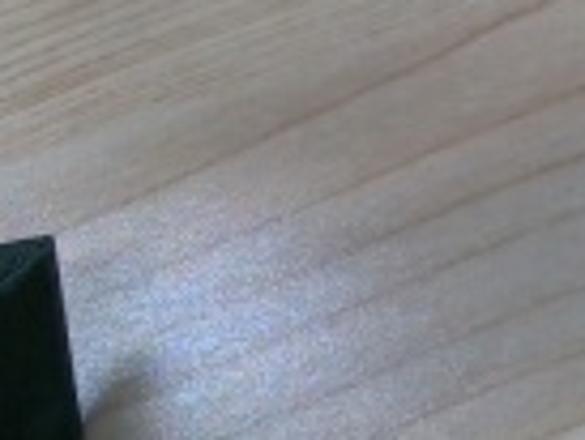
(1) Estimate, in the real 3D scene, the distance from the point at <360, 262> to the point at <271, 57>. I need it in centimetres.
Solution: 3.9 cm
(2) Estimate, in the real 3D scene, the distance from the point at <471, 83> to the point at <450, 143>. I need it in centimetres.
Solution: 1.1 cm
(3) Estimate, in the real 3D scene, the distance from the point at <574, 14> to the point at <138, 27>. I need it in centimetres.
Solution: 6.9 cm
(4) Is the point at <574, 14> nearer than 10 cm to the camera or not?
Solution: no
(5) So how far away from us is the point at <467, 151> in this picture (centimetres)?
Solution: 13.2 cm
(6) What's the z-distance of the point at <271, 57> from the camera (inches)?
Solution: 5.7 in
